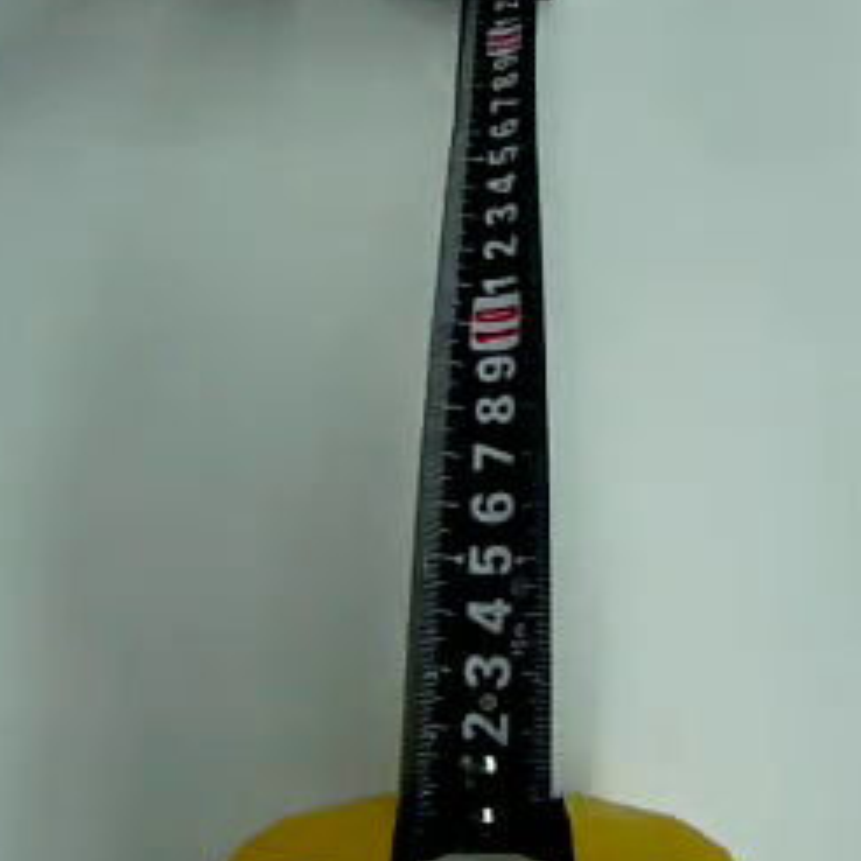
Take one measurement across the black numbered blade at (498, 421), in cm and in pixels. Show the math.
True span ≈ 2.2 cm
Opposite edges: (428, 421), (544, 421)
Span in the image = 544 - 428 = 116 px
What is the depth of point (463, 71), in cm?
18.9
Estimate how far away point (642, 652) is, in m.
0.138
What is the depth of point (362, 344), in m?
0.161
